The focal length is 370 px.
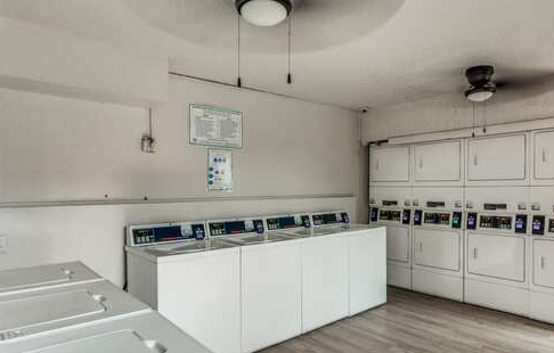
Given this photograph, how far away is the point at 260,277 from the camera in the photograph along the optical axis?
115 inches

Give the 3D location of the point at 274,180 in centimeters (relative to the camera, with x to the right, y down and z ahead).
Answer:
(-2, 5, 403)

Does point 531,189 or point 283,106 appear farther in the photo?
point 283,106

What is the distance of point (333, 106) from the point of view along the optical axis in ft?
15.3

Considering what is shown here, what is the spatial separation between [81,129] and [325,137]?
2685 millimetres

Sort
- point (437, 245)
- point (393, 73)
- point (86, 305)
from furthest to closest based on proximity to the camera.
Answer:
point (437, 245) > point (393, 73) > point (86, 305)

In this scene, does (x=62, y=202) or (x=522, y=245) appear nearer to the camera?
(x=62, y=202)

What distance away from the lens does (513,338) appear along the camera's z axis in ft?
9.63

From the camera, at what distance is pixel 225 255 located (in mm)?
2756

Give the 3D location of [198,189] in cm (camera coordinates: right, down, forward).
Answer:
(-72, 13, 349)

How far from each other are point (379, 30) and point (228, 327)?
7.77 ft

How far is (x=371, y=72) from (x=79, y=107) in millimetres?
2413

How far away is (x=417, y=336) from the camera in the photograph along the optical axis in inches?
120

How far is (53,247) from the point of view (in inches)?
107

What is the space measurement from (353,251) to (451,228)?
4.08 feet

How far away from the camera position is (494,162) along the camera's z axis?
145 inches

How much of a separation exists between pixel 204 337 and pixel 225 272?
0.47 m

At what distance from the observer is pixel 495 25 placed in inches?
91.2

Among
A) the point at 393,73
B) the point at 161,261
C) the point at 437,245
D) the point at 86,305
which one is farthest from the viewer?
the point at 437,245

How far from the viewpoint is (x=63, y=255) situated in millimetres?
2759

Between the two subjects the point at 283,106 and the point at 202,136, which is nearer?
the point at 202,136

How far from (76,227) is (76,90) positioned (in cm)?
99

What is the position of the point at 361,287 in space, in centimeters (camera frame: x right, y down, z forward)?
(89, 115, 369)
